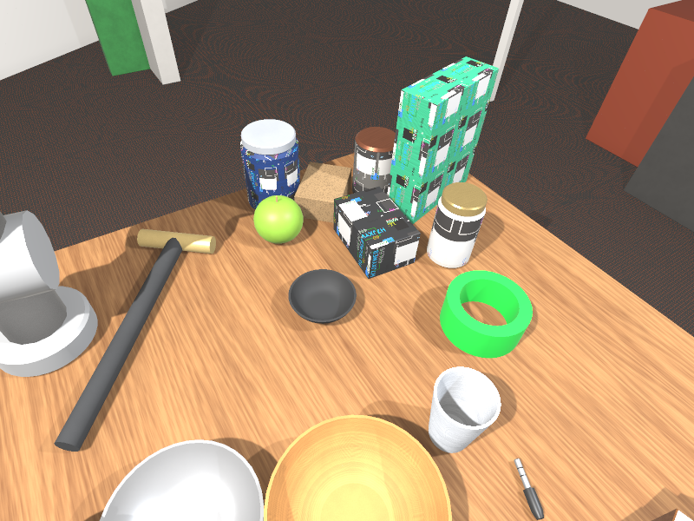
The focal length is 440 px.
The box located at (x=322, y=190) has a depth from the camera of 716 mm.
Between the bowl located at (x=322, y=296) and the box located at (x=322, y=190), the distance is 193 mm.
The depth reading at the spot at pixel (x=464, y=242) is 624 mm.
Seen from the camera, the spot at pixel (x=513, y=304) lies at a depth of 581 mm.
